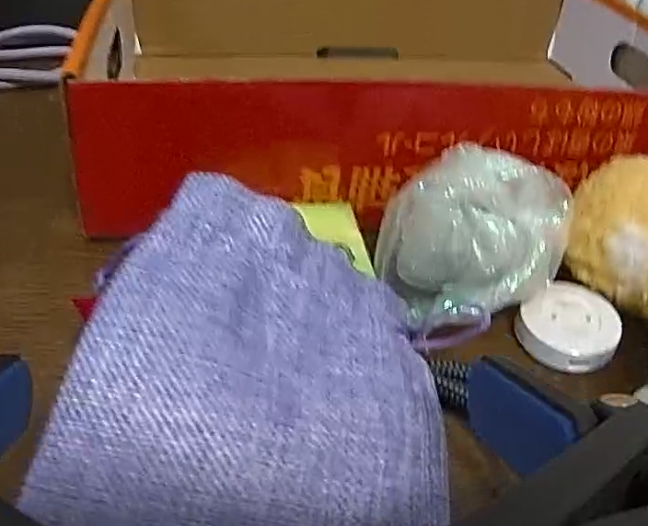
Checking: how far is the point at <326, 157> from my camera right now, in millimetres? 264mm from the camera.
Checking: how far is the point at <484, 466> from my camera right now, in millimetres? 199mm from the camera.
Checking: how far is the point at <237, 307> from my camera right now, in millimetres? 178mm from the camera.
